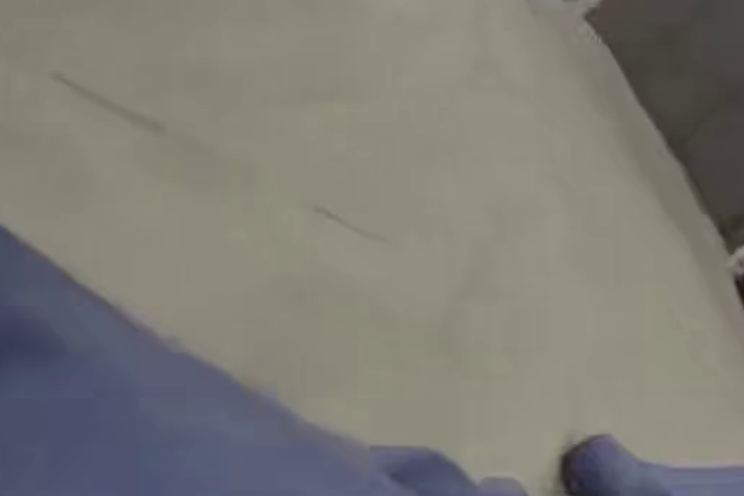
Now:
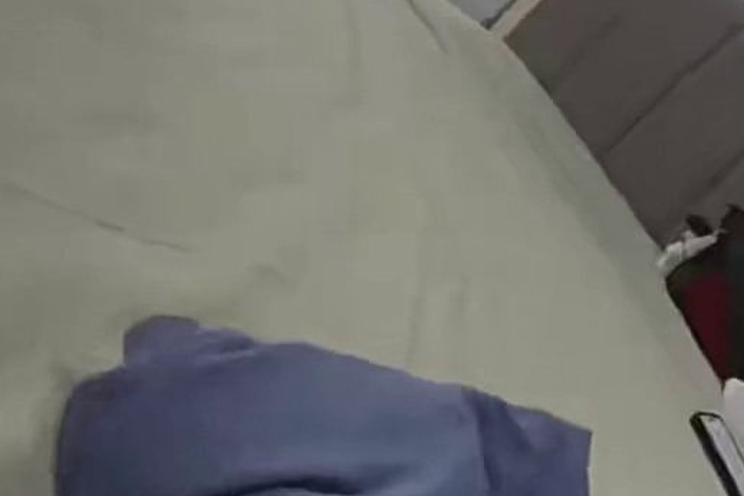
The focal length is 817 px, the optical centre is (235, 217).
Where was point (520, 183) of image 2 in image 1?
[621, 175]
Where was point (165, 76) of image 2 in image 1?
[352, 44]
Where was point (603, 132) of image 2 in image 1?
[679, 125]
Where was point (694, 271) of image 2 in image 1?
out of view
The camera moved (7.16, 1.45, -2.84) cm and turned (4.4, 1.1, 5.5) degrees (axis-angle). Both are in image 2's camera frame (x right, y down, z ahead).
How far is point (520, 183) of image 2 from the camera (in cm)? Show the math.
Same point in image 1: (621, 175)
Lens distortion: too large to triangulate
Depth ≈ 74.4 cm
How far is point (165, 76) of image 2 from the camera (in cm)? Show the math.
Same point in image 1: (352, 44)
Lens distortion: small
Corrected for the turn = (352, 44) rotated by (-4.4, -1.1, -5.5) degrees = (321, 99)
Parallax in x = 321 - 165 = 156 px
Pixels from centre = 321 - 235 = 86 px
Depth = (focal length · move right - pixels from centre · move ahead) / parallax = (817 · 7.16 - 86 · (-2.84)) / 156 = (5849.72 - (-244.24)) / 156 = 6093.96 / 156 = 39.1 cm
